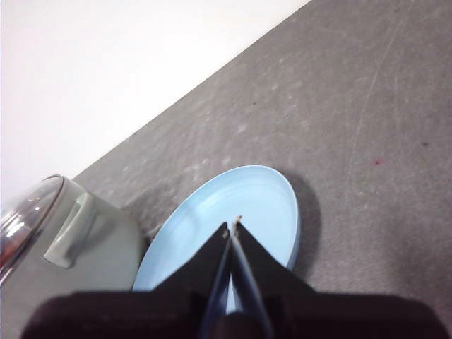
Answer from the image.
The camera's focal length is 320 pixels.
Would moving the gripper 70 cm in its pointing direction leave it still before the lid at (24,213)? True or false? False.
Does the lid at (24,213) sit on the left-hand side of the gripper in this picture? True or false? True.
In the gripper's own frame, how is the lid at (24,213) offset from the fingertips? Left 28.2 cm, down 14.3 cm, forward 27.0 cm.
